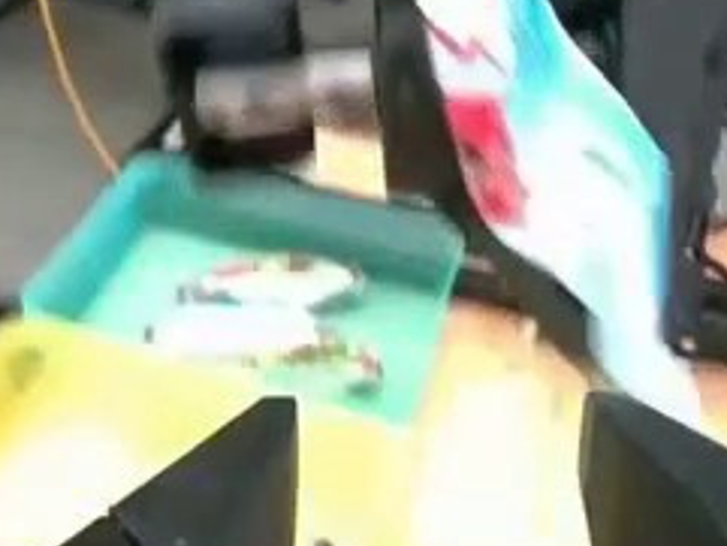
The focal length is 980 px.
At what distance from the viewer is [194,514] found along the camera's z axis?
7.4cm

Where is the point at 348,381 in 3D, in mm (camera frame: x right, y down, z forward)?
(-11, 70, 632)

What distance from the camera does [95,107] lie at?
8.047 feet

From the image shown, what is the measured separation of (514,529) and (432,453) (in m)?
0.070

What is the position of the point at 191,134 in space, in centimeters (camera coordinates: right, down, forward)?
(-4.4, -3.5, 24.7)

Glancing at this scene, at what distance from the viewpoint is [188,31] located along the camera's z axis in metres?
0.224

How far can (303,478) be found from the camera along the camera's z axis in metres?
0.594

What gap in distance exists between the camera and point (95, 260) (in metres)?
0.682

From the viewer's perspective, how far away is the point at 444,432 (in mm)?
636

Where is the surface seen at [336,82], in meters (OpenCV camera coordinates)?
(-0.007, -0.047, 0.243)

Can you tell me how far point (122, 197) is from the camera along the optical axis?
0.707 meters

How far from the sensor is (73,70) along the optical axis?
2579 millimetres

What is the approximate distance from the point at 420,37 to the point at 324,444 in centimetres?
39.5

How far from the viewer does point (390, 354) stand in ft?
2.218
